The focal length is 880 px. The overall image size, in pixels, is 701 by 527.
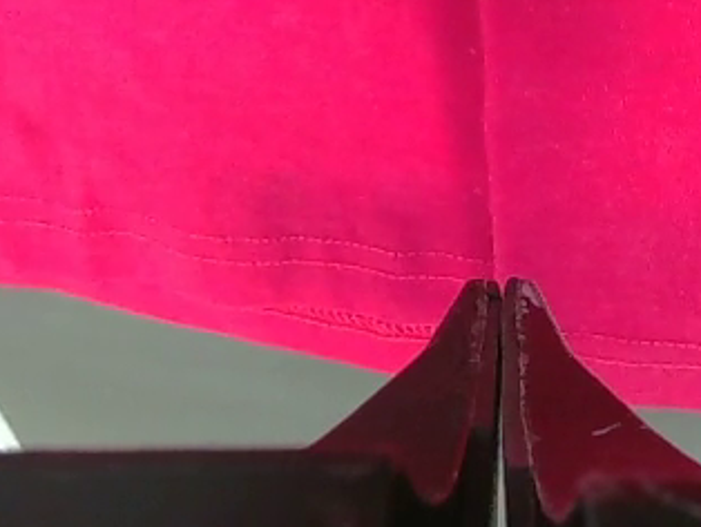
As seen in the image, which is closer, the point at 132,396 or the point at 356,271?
the point at 356,271

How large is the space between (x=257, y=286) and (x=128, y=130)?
4.6cm

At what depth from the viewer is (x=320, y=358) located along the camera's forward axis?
231 mm

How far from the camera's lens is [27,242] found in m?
0.23

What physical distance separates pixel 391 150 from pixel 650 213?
0.173 ft

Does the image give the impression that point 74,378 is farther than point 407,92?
Yes

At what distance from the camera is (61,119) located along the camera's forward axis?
204 millimetres

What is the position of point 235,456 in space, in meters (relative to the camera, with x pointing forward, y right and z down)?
(0.037, -0.004, 0.008)

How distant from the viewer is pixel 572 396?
9.3cm

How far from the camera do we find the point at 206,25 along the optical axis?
0.562 feet

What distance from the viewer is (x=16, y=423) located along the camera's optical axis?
1.026ft

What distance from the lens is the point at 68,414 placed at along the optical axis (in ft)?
0.97

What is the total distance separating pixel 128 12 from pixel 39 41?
0.03 meters

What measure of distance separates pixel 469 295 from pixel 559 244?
0.04 metres

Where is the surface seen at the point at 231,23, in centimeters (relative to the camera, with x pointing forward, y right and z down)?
(16.9, -2.2, -4.6)

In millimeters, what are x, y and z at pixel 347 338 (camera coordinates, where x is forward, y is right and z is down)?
(213, 0, 17)

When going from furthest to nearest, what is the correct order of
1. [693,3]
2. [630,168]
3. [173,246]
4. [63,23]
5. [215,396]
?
1. [215,396]
2. [173,246]
3. [63,23]
4. [630,168]
5. [693,3]

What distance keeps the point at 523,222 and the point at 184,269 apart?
0.09m

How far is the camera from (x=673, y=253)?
0.16 metres

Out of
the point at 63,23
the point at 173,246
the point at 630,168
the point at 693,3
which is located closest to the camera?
the point at 693,3

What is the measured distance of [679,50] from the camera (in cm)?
13.6

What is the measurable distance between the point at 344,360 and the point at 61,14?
100 millimetres

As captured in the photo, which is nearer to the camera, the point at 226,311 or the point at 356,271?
the point at 356,271
